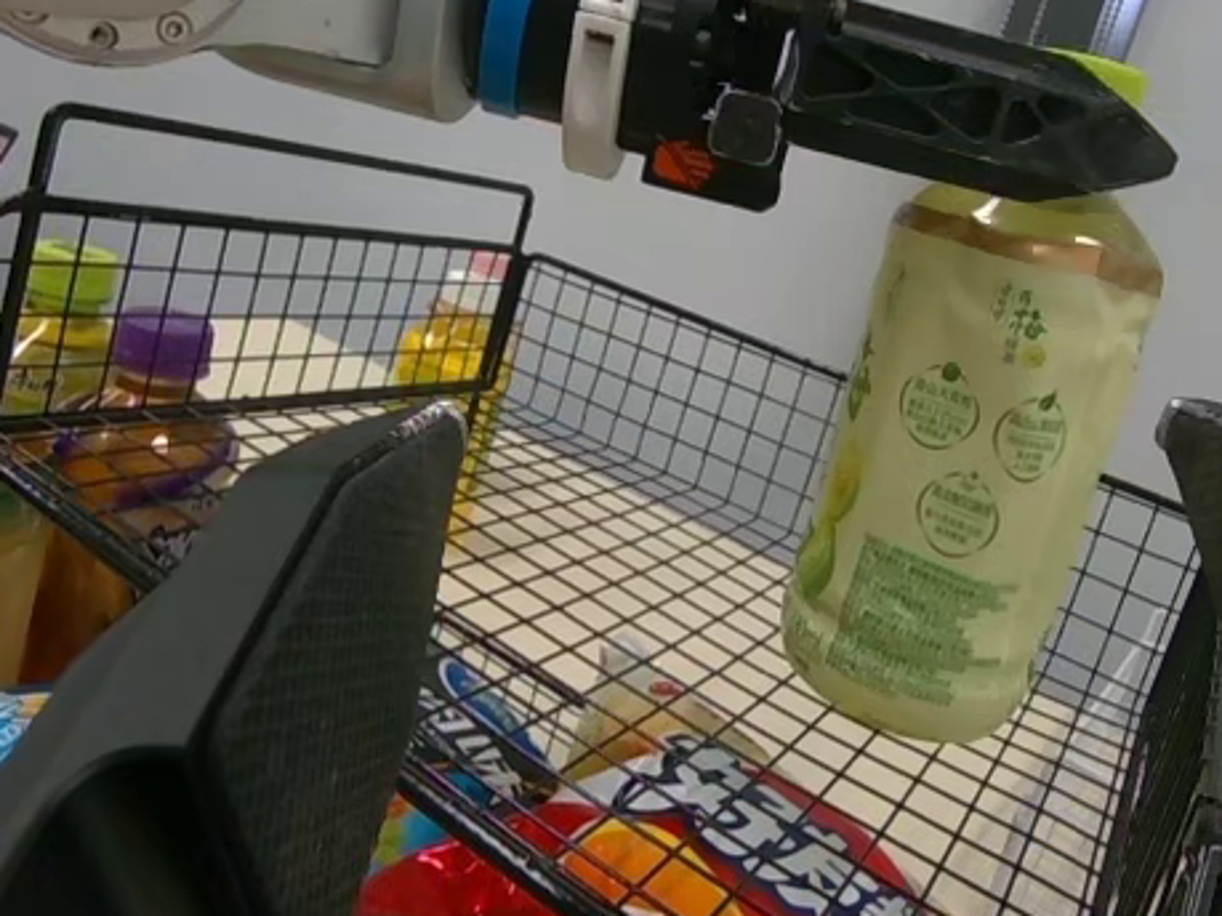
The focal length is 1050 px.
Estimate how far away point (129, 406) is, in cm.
33.4
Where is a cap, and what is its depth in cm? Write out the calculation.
Position in the image: (158, 344)
Edges: (115, 344), (211, 344)
Size in the image = 211 - 115 = 96 px
Real size ≈ 3.0 cm
Distance = focal length × real size / size in the image = 1050 × 3.0 / 96 = 32.8 cm
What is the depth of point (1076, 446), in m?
0.218
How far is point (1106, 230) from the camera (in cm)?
21.0
